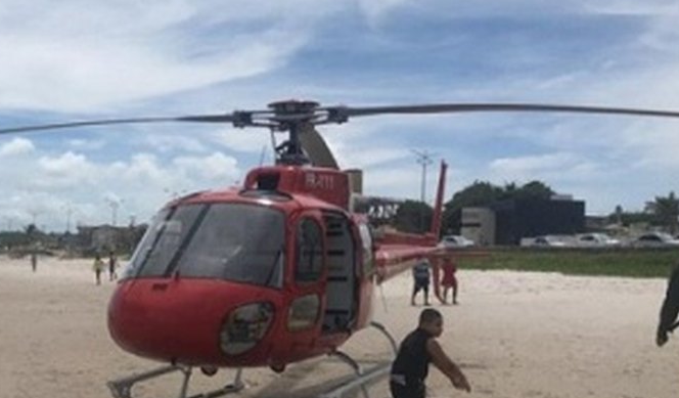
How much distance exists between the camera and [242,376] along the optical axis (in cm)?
1221

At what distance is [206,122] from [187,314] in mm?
3350

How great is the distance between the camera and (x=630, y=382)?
39.6ft

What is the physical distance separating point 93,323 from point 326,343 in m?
13.7

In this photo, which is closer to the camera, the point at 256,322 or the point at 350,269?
the point at 256,322

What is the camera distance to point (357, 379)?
31.4 ft

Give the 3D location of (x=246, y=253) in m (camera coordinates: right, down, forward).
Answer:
(-0.78, 0.46, 8.07)

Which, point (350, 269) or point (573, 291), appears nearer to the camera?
point (350, 269)

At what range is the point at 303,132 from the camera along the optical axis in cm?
1087

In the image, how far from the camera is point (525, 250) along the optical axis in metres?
53.7

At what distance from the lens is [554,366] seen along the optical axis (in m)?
13.4

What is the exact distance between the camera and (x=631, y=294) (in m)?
29.6

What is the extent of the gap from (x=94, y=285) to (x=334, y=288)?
39771 mm

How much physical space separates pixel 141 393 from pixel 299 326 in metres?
3.36

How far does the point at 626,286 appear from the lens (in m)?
32.3

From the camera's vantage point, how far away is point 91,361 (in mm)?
14006

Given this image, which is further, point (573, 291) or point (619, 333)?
point (573, 291)

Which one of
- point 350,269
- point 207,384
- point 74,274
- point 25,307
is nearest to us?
point 350,269

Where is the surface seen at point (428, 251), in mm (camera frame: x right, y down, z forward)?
(1332, 786, 14501)

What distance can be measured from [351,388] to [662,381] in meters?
5.01

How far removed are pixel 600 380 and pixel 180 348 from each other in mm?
6611

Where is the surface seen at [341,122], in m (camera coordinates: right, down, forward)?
(0.01, -0.83, 10.47)

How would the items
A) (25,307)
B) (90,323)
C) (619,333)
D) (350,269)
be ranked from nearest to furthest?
(350,269) < (619,333) < (90,323) < (25,307)
